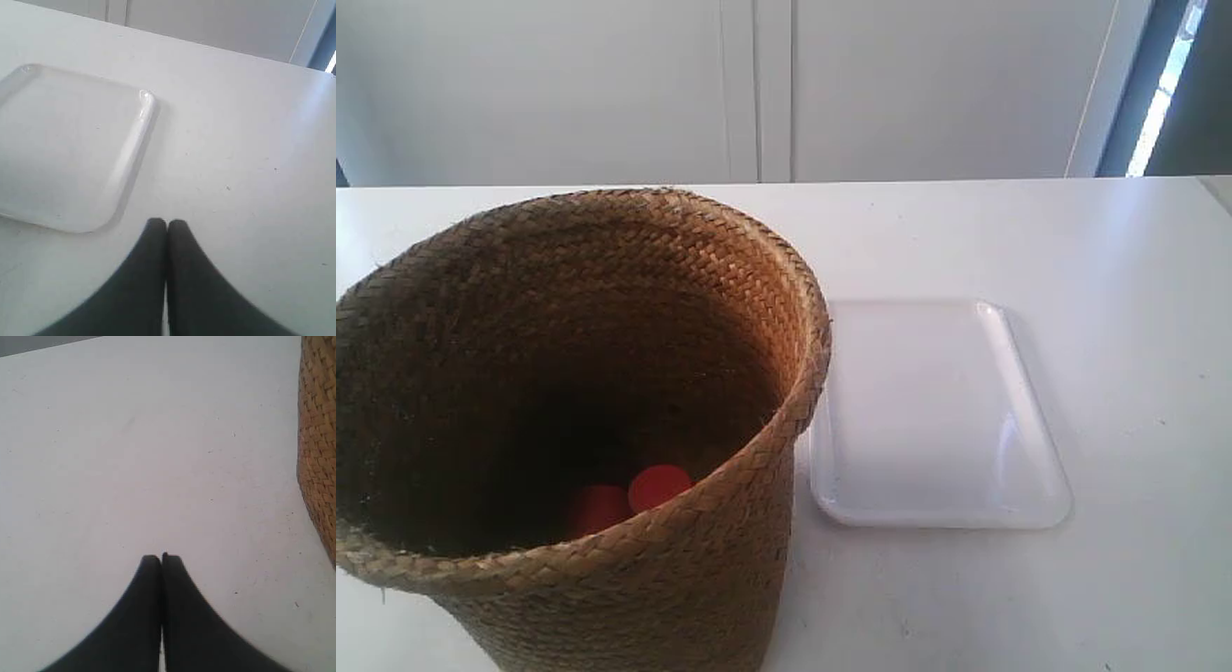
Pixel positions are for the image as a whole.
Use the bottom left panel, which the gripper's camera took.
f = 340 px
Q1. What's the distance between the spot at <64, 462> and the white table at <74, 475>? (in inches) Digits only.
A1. 1.1

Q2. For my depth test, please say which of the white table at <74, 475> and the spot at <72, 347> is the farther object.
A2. spot at <72, 347>

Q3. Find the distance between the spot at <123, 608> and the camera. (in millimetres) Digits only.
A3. 84

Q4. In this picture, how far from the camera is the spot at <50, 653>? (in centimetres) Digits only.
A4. 23.8

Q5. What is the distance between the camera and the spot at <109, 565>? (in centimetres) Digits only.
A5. 28.0

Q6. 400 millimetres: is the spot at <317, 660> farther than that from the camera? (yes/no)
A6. no

